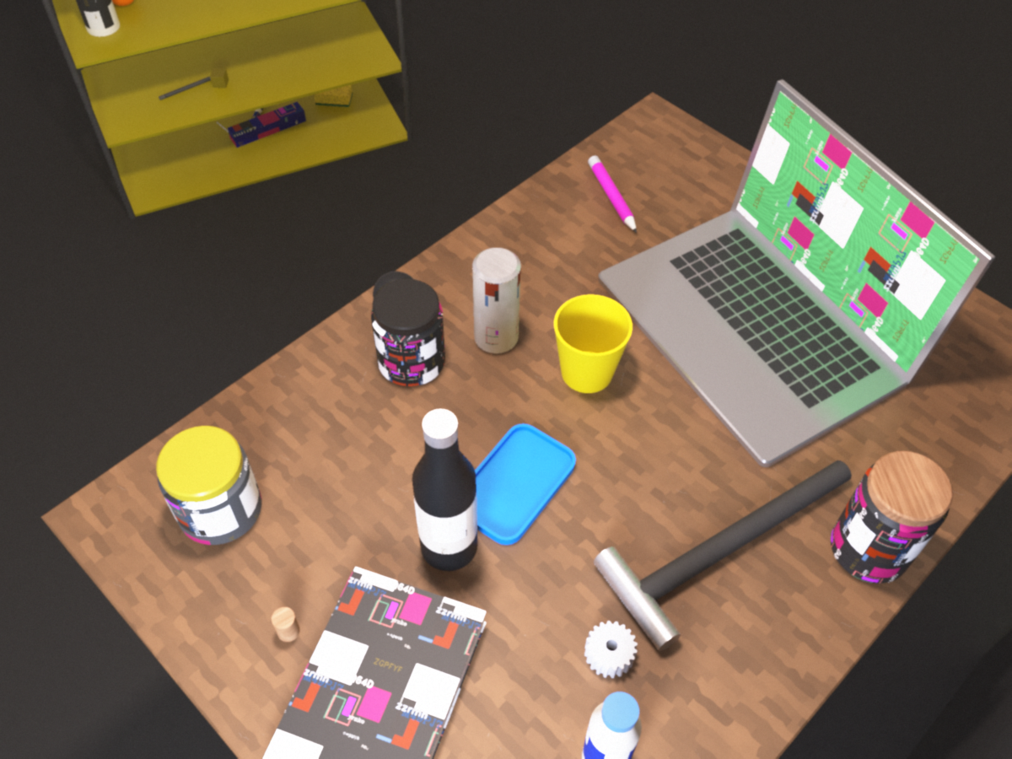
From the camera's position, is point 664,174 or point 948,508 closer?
point 948,508

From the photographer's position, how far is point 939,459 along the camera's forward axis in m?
1.130

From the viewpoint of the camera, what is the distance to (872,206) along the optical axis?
112.9 cm

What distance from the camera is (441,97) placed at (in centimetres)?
256.5

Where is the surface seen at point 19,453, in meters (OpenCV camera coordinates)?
(-0.929, 0.141, 1.938)

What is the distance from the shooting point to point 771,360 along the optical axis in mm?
1193

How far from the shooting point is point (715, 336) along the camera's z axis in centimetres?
121.4

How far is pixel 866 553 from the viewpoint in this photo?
39.39 inches

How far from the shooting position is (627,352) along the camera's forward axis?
121.3 centimetres

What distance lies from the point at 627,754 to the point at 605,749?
0.086ft

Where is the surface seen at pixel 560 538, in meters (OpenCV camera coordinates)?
(0.057, 0.167, 1.067)

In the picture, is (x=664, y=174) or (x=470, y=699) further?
(x=664, y=174)

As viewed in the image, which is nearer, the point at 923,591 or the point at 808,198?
the point at 808,198

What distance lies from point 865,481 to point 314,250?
1.543 m

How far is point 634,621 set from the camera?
1.014 m

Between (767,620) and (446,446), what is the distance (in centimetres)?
38.9

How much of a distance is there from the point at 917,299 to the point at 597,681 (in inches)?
21.55

